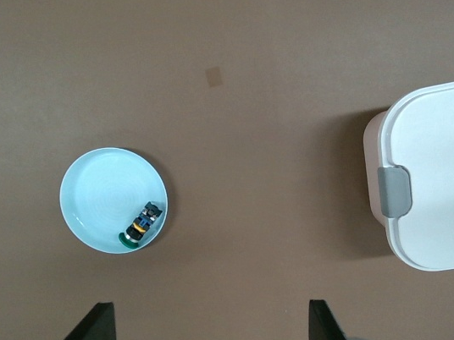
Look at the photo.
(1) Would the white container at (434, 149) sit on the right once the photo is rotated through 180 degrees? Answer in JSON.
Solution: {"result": "no"}
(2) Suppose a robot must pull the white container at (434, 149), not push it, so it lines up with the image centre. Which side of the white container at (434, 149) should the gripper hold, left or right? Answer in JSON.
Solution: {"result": "left"}
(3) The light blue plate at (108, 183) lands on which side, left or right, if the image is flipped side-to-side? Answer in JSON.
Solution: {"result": "right"}
